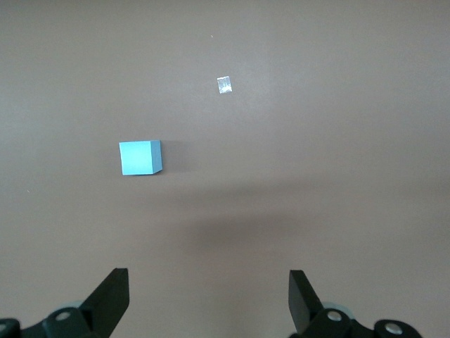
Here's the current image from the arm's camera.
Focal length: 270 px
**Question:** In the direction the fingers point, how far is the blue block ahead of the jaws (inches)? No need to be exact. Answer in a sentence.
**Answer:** Moving straight along its axis, the tool tip reaches the level of the blue block after 13 inches.

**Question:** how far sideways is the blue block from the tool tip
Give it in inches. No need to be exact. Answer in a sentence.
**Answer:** The arm's lateral step to align the jaws with the blue block is 6 inches left.

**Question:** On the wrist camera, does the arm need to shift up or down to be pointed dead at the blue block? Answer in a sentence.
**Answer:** To face the blue block head-on, the arm should shift in its camera frame up.

